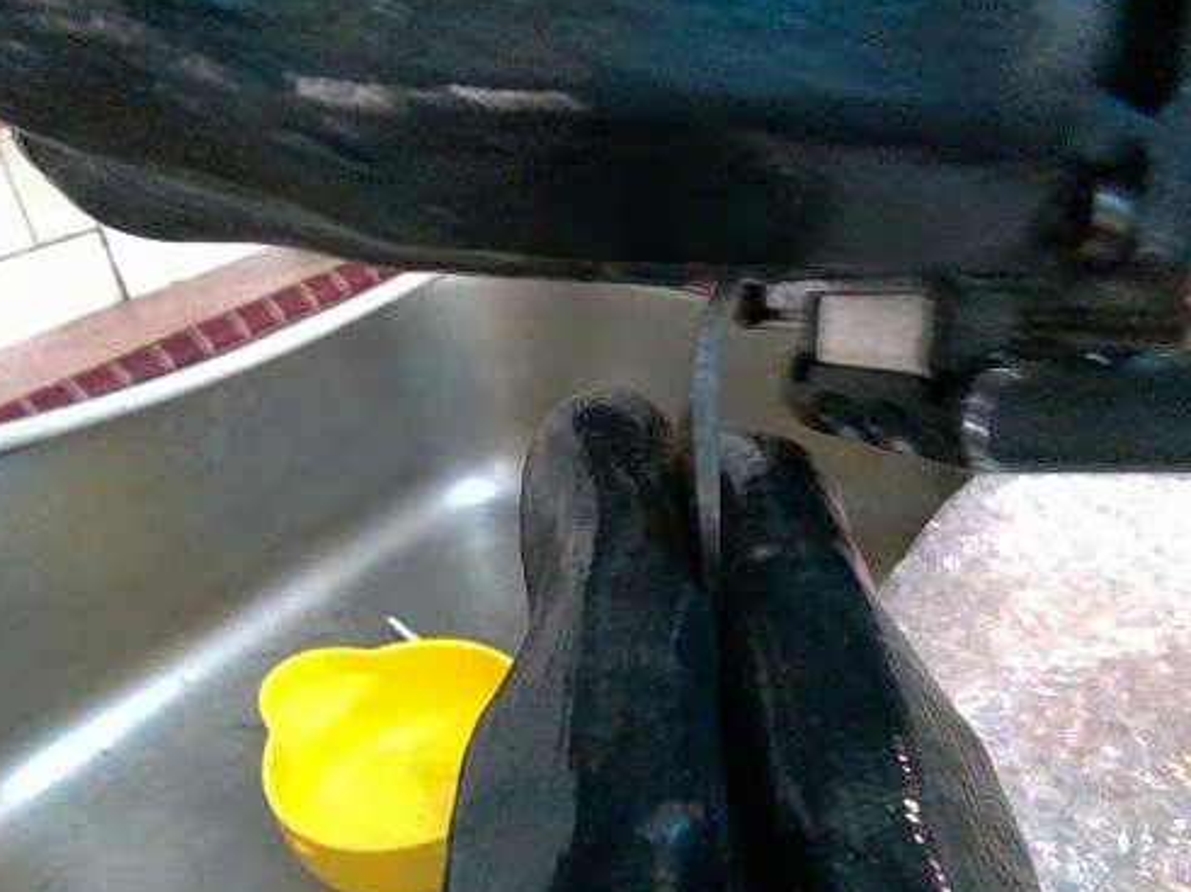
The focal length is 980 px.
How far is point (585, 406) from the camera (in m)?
0.102
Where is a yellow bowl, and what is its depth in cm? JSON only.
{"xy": [372, 728], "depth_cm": 40.8}
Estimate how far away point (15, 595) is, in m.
0.389
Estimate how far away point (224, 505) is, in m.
0.453
